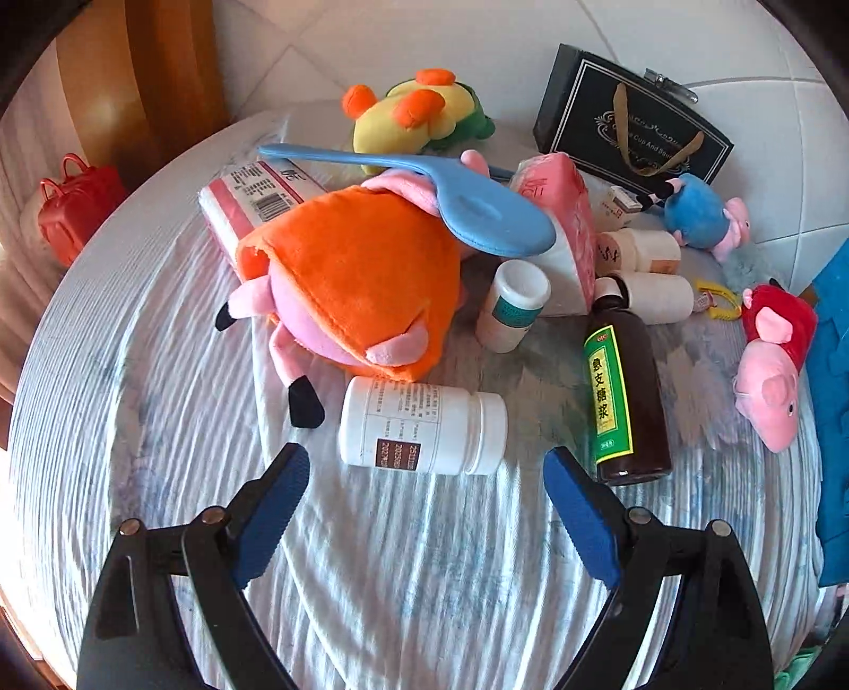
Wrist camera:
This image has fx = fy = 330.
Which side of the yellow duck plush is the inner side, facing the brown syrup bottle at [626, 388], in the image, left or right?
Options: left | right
right

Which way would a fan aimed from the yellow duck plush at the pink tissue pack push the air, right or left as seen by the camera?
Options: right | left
right

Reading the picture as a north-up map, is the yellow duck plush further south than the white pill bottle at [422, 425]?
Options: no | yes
no

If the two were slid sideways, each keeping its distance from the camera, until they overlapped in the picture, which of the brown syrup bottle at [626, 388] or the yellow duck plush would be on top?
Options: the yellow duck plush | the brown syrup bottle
the brown syrup bottle

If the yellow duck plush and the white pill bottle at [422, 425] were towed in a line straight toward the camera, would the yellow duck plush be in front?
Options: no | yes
no

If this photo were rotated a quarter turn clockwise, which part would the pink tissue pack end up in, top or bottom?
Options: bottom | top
bottom

